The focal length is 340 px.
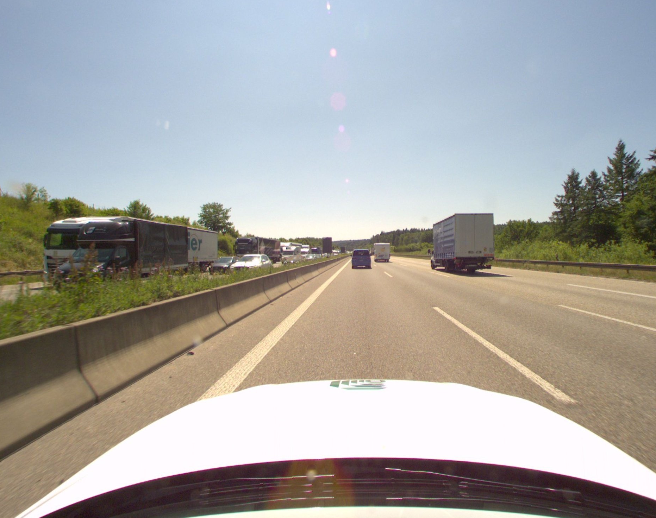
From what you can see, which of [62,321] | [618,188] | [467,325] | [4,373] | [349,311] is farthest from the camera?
[618,188]

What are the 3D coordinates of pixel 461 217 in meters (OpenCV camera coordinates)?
(8.40, -2.58, 20.71)

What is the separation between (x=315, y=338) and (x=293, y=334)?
58 cm

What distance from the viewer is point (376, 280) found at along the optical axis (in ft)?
60.5

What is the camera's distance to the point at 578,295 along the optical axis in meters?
11.0

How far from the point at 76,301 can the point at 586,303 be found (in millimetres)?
11616

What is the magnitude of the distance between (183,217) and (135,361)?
80.0 meters

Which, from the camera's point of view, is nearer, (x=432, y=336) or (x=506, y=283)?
(x=432, y=336)

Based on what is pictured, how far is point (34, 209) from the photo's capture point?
125ft

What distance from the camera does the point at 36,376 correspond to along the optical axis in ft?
10.8

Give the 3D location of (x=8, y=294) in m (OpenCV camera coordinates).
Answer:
(-3.38, 0.37, 3.93)

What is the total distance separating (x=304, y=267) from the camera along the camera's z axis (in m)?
18.8

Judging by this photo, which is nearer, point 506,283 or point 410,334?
point 410,334

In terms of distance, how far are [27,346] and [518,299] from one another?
11.5 metres

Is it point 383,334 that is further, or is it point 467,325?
point 467,325

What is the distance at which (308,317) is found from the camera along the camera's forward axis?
8.24 metres

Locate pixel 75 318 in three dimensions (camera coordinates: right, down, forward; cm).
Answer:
(-287, 67, 417)

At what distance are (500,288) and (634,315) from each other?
6.12 m

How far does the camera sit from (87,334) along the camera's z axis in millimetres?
3903

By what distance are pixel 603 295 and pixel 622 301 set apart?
1.71 m

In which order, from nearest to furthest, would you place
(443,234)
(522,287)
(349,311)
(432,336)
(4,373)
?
(4,373) < (432,336) < (349,311) < (522,287) < (443,234)

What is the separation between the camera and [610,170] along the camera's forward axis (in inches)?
2600

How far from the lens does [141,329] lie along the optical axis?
4.83 metres
